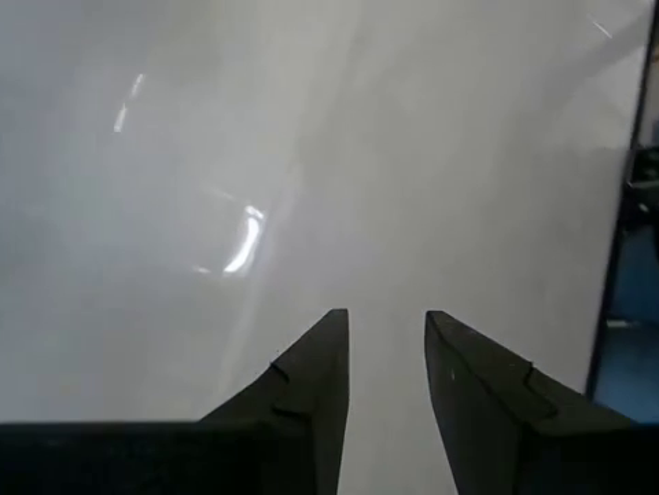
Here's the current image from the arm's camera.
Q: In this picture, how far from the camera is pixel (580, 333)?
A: ~41.0 centimetres.
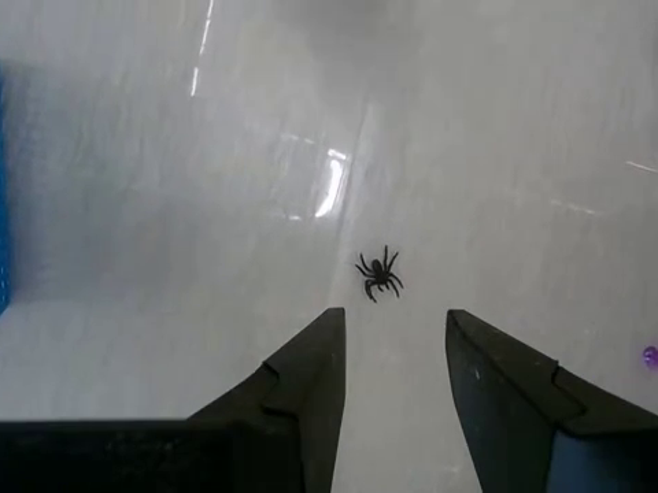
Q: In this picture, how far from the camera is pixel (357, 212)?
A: ~26.8 centimetres.
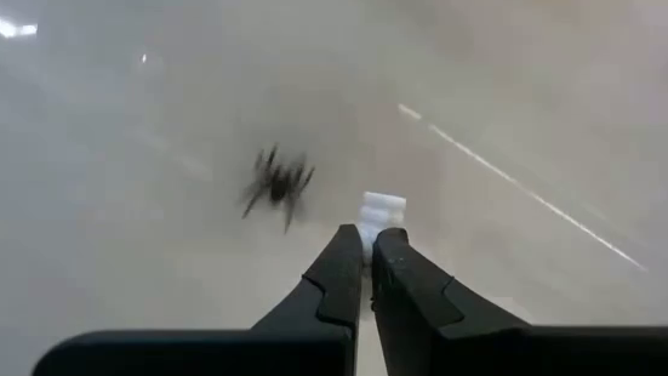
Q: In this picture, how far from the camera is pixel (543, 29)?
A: ~16.9 centimetres.
